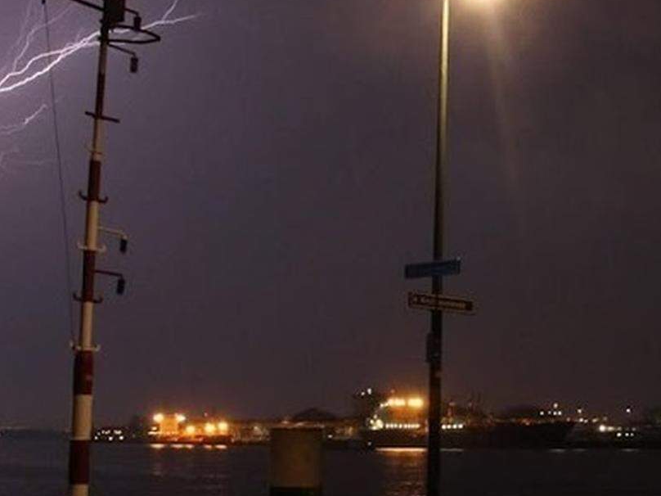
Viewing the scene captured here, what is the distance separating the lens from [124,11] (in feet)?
60.9

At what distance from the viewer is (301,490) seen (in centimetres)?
2409

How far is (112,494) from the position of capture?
75.5 metres

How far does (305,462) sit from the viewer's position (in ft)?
79.6

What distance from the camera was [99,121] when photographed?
60.5ft

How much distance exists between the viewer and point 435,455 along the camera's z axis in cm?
1636
